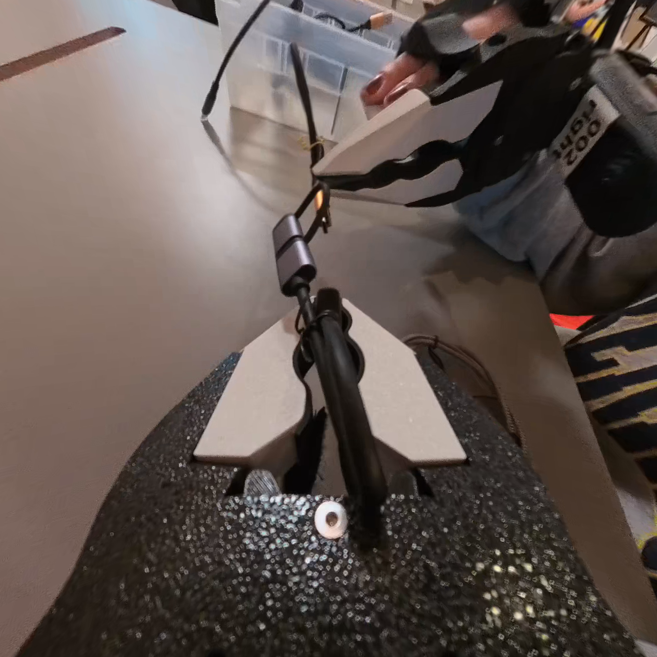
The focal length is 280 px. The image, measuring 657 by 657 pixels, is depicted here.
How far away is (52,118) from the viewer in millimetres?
257

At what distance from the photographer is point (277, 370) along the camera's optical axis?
88 millimetres

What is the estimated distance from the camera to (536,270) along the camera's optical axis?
0.309 m

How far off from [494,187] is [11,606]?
15.46 inches

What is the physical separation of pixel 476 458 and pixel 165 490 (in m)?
0.069

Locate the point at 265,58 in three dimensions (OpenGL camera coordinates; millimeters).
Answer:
(-69, 295, -301)

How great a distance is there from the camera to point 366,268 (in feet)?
0.831

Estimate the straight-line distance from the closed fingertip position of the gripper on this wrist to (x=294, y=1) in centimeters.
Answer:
35.0

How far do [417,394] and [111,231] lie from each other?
0.806ft

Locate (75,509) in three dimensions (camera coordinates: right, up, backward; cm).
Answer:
(-11.4, -8.1, -12.4)

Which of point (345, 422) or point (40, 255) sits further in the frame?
point (40, 255)

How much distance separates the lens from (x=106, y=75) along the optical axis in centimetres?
31.7

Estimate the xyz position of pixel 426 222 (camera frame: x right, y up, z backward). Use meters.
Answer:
(0.113, 0.122, -0.318)

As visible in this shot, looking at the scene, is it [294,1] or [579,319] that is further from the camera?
[579,319]

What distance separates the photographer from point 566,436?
208mm

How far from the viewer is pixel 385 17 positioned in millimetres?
377

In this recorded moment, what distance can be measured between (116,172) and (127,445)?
0.235m

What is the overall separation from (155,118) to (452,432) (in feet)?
1.326

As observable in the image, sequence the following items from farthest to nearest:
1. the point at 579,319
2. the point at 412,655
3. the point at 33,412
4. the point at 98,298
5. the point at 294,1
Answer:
1. the point at 579,319
2. the point at 294,1
3. the point at 98,298
4. the point at 33,412
5. the point at 412,655

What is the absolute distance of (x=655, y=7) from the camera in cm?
183.2

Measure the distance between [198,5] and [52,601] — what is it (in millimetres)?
2171

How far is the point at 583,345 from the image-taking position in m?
0.261

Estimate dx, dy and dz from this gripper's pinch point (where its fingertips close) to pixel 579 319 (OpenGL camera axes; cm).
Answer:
(30.5, -0.5, -18.3)

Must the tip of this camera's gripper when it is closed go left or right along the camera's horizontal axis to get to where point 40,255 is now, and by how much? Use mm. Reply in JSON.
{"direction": "left", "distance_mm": 192}

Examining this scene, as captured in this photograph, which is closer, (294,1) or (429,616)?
(429,616)

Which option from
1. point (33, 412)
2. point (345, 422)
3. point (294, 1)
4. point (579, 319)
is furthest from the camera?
point (579, 319)

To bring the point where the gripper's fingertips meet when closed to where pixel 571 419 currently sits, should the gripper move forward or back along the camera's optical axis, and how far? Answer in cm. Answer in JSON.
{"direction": "forward", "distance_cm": 6.6}
